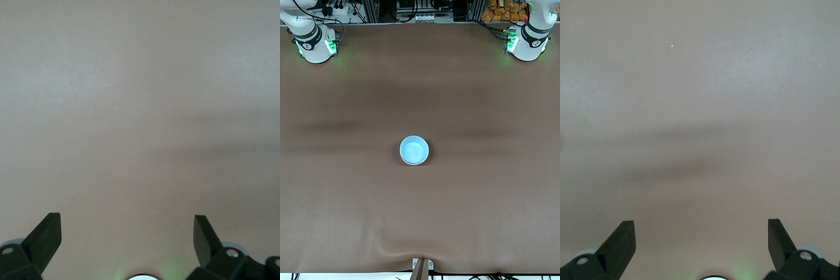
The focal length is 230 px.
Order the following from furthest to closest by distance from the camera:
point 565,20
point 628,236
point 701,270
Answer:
point 701,270
point 565,20
point 628,236

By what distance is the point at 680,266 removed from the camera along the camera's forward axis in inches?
27.82

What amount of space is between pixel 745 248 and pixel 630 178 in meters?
0.400

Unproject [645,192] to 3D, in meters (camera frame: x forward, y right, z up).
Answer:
(0.669, -0.156, -0.154)

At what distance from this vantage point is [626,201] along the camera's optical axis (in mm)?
682

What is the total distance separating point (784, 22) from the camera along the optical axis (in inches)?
21.23

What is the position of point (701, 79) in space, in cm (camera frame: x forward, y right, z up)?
(59.0, 0.6, 15.7)

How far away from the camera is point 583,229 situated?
2.356 ft

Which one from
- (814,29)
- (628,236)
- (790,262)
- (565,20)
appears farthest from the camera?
(565,20)

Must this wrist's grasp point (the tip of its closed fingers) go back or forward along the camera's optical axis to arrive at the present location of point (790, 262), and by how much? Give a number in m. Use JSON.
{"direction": "back", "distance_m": 0.066}

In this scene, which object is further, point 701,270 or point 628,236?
point 701,270

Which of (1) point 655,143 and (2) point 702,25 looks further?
(1) point 655,143

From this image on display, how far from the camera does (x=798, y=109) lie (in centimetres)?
57.5

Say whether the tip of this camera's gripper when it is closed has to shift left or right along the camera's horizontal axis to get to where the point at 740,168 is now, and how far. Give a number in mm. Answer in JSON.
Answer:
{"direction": "right", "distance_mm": 112}

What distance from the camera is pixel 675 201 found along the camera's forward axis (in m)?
0.663

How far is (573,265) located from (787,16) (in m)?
0.622

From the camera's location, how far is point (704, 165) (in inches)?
24.91

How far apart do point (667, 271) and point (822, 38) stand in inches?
31.62

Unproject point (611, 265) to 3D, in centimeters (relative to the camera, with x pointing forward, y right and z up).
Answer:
(12.1, -4.6, -6.6)

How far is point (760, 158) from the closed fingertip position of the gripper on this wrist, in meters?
0.476

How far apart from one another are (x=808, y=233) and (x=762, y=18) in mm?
604

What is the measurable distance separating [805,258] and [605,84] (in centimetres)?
63.9

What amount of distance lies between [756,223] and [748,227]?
2.5cm

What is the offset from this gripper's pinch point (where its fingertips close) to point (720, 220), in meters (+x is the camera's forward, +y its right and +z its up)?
(0.495, 0.060, -0.177)

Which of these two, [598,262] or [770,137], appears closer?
[598,262]

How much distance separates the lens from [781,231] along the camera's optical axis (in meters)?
0.124

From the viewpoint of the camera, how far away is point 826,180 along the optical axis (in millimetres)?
600
